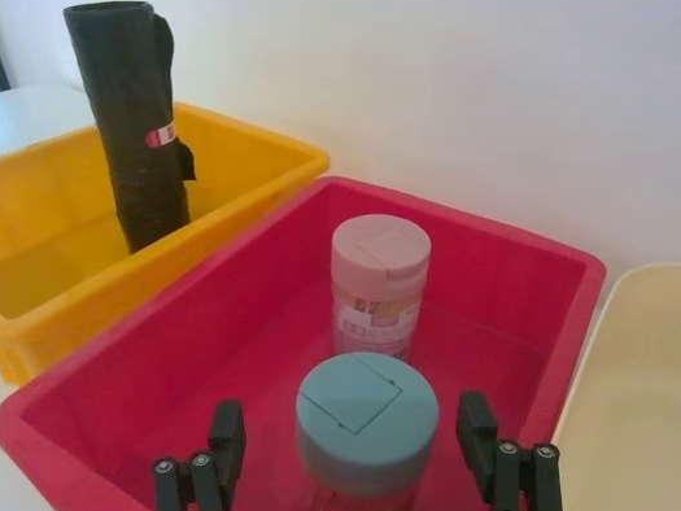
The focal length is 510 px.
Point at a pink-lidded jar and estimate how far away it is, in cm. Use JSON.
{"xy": [379, 288], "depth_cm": 24.0}
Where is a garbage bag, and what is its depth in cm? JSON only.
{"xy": [130, 122], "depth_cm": 29.7}
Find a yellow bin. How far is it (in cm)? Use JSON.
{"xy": [31, 269], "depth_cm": 34.9}
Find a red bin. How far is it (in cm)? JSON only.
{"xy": [97, 433], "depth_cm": 22.1}
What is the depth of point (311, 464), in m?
0.172
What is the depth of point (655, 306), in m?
0.266
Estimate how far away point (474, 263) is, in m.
0.303
